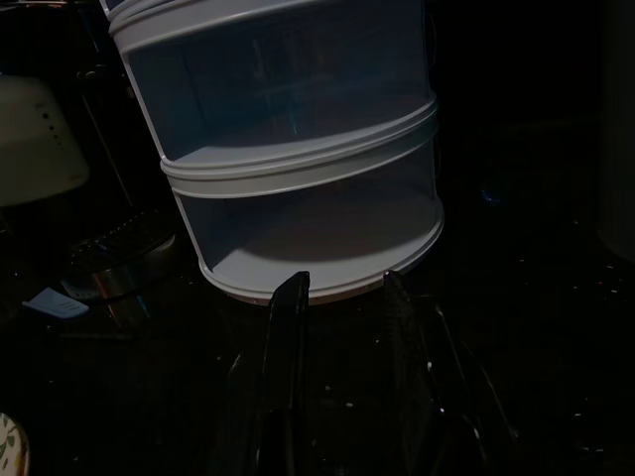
the depth at the spot at pixel (251, 264)? [millimeters]
339 millimetres
please estimate depth for the white tiered container near (297, 169)
[millimeters]
252 millimetres
Quick one: depth of the spot at pixel (205, 38)? [millimeters]
233 millimetres
